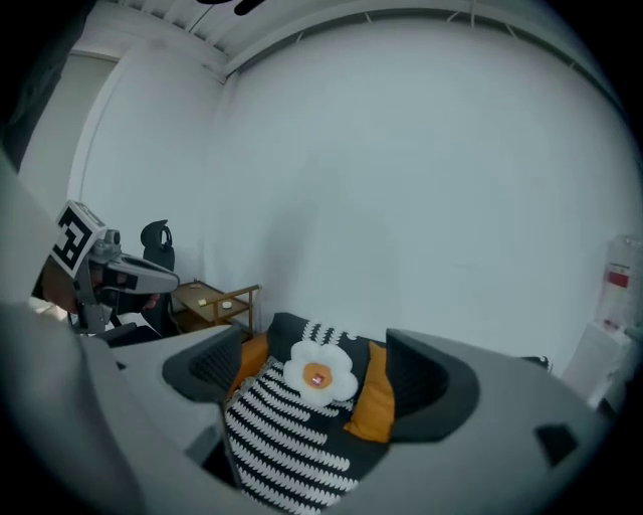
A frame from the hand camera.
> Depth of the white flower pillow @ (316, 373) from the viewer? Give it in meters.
0.564 m
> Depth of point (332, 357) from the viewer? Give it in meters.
0.575 m
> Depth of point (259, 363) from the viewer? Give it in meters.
0.652 m
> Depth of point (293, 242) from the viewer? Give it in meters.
0.763 m
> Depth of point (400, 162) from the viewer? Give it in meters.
0.504 m
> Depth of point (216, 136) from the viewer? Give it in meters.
1.061 m
